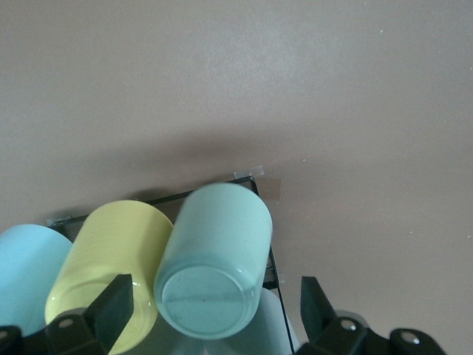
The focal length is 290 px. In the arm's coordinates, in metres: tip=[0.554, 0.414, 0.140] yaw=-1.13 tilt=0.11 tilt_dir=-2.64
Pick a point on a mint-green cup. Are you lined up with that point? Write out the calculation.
Mint-green cup: pixel (214, 270)
Where the gripper would land: (219, 282)
Error right in the picture ≈ -0.002 m
Error up in the picture ≈ 0.012 m
Picture right, in the arm's axes = (cos(yaw), sin(yaw)) = (cos(-1.13), sin(-1.13)) = (0.427, -0.904)
Picture up, in the arm's axes = (-sin(yaw), cos(yaw)) = (0.904, 0.427)
Move = error right × picture right + error up × picture up = -0.002 × (0.427, -0.904) + 0.012 × (0.904, 0.427) = (0.010, 0.007) m
New position = tip + move = (0.554, 0.414) + (0.010, 0.007) = (0.564, 0.421) m
Length of the move = √(0.010² + 0.007²) = 0.012 m
Lined up (within 0.02 m)? 0.012 < 0.02, so yes
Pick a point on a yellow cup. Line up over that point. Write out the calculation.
Yellow cup: pixel (111, 259)
Where the gripper would land: (219, 282)
Error right in the picture ≈ -0.064 m
Error up in the picture ≈ 0.012 m
Picture right, in the arm's axes = (cos(yaw), sin(yaw)) = (cos(-1.13), sin(-1.13)) = (0.427, -0.904)
Picture up, in the arm's axes = (-sin(yaw), cos(yaw)) = (0.904, 0.427)
Move = error right × picture right + error up × picture up = -0.064 × (0.427, -0.904) + 0.012 × (0.904, 0.427) = (-0.016, 0.063) m
New position = tip + move = (0.554, 0.414) + (-0.016, 0.063) = (0.538, 0.477) m
Length of the move = √((-0.016)² + 0.063²) = 0.065 m
Lined up already (within 0.02 m)? 0.065 ≥ 0.02, so no
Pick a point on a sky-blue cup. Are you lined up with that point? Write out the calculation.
Sky-blue cup: pixel (26, 270)
Where the gripper would land: (219, 282)
Error right in the picture ≈ -0.129 m
Error up in the picture ≈ -0.004 m
Picture right, in the arm's axes = (cos(yaw), sin(yaw)) = (cos(-1.13), sin(-1.13)) = (0.427, -0.904)
Picture up, in the arm's axes = (-sin(yaw), cos(yaw)) = (0.904, 0.427)
Move = error right × picture right + error up × picture up = -0.129 × (0.427, -0.904) + (-0.004) × (0.904, 0.427) = (-0.059, 0.115) m
New position = tip + move = (0.554, 0.414) + (-0.059, 0.115) = (0.495, 0.529) m
Length of the move = √((-0.059)² + 0.115²) = 0.129 m
Lined up (within 0.02 m)? 0.129 ≥ 0.02, so no
